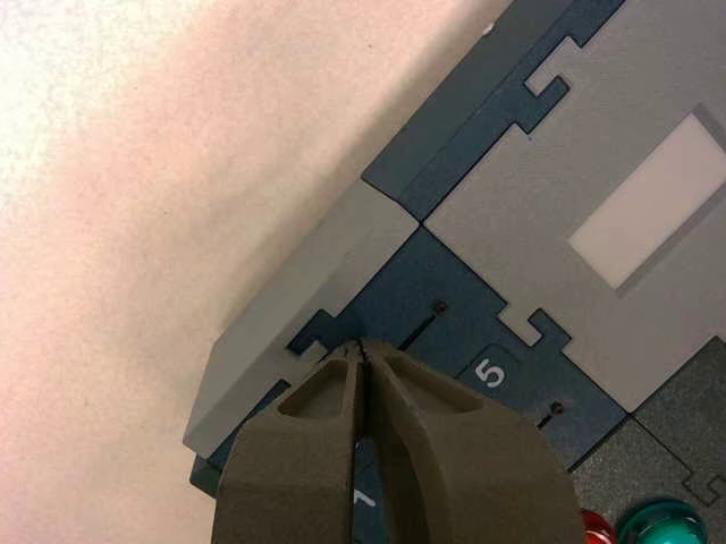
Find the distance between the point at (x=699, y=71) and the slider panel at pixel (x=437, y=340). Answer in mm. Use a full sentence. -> The actual distance between the point at (x=699, y=71) and the slider panel at pixel (x=437, y=340) is close to 108 mm.
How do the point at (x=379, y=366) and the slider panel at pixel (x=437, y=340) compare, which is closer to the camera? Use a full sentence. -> Measured from the camera, the closer of the point at (x=379, y=366) and the slider panel at pixel (x=437, y=340) is the point at (x=379, y=366).
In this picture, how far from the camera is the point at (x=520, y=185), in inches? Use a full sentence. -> Relative to the camera, the point at (x=520, y=185) sits at a depth of 5.8 in.
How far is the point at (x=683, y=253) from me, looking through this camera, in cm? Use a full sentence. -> The point at (x=683, y=253) has a depth from the camera of 15.9 cm.
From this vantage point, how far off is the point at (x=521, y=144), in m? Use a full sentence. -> Looking through the camera, the point at (x=521, y=144) is about 0.144 m away.
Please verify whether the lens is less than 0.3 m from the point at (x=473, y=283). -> yep
